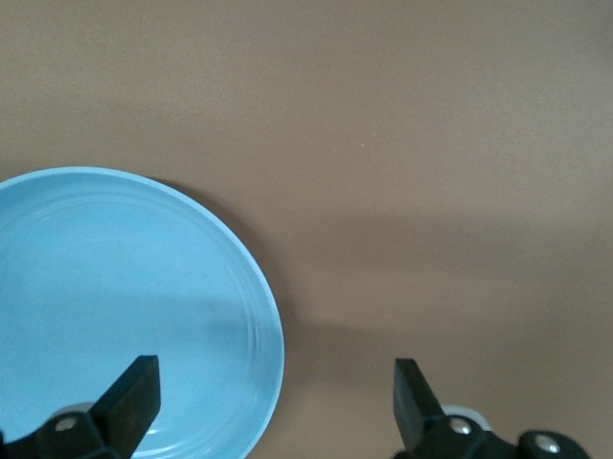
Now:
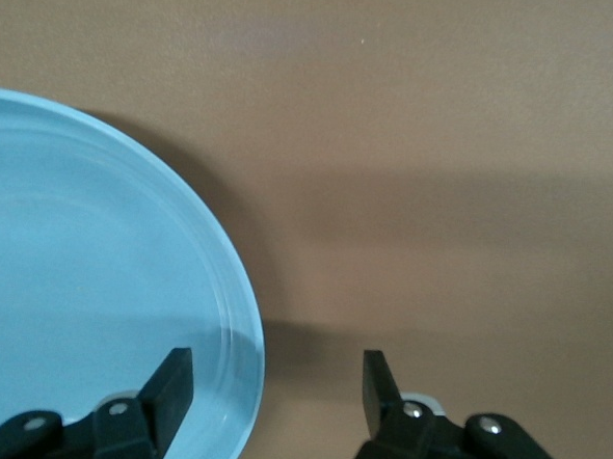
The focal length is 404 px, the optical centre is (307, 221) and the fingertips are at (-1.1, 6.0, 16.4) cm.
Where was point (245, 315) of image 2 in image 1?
[267, 313]
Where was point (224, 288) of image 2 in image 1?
[252, 293]
